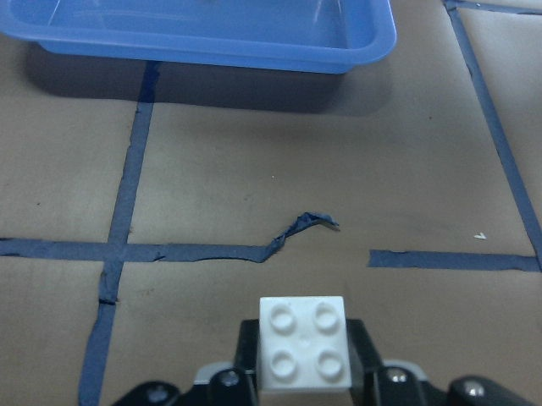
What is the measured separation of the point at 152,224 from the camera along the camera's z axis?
213mm

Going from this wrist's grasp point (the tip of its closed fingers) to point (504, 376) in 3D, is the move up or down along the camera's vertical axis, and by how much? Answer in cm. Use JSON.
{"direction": "down", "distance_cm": 2.7}

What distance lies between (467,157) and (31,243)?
262 millimetres

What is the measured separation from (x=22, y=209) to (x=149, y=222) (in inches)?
2.67

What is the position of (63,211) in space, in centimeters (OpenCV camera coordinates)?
(-11.3, 0.5, 21.2)

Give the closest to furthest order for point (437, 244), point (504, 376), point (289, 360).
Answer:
point (289, 360), point (504, 376), point (437, 244)

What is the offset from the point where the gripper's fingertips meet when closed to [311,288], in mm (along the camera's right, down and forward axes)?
(8, -13, 44)

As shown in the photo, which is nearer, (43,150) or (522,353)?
(522,353)

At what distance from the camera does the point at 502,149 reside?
26.4cm

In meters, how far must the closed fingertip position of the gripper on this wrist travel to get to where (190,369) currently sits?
0.056

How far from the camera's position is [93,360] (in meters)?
0.178

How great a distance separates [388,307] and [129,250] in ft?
0.449

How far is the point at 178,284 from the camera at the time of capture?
0.199m

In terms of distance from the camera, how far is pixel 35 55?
0.266 meters

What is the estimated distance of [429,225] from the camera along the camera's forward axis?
9.04 inches

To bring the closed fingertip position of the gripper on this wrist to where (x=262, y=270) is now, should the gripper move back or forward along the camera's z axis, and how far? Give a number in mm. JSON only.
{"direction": "forward", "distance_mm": 47}

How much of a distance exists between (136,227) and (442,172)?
0.188 metres

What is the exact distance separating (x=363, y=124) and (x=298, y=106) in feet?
0.149

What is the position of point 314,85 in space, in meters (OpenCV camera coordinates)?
(0.029, -0.083, 0.277)

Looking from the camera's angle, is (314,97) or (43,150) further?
(314,97)

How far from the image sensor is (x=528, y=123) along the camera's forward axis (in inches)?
11.01

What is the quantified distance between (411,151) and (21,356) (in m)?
0.241

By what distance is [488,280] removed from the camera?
0.216m

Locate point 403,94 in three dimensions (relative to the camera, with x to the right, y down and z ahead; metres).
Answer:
(0.093, -0.078, 0.282)

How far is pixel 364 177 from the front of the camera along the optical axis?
0.795 feet

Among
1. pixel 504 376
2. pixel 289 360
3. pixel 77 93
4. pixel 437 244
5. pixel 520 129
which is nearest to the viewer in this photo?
pixel 289 360

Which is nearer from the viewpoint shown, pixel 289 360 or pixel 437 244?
pixel 289 360
